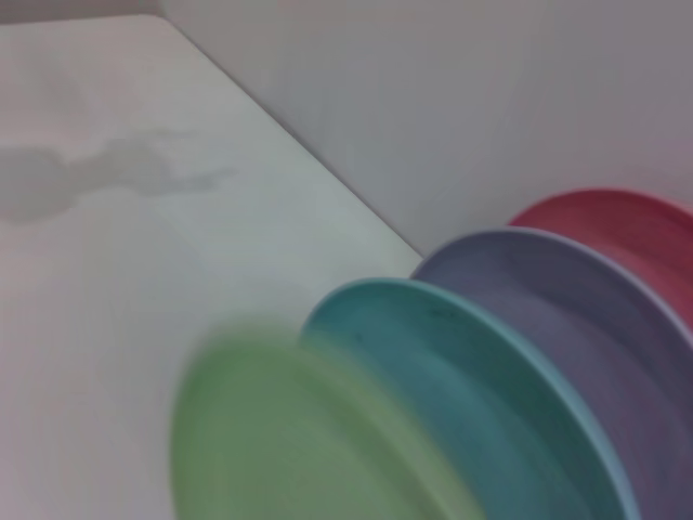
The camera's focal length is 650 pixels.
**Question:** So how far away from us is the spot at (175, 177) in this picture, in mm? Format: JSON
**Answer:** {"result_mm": 576}

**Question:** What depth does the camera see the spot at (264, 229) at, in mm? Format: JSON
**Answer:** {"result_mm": 549}

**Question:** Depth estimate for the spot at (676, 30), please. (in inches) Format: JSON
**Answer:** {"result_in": 14.5}

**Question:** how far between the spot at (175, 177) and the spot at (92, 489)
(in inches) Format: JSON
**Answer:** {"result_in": 11.6}

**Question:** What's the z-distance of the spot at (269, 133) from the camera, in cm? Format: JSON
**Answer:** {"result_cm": 66.3}

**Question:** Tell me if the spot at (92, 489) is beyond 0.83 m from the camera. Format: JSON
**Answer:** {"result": false}

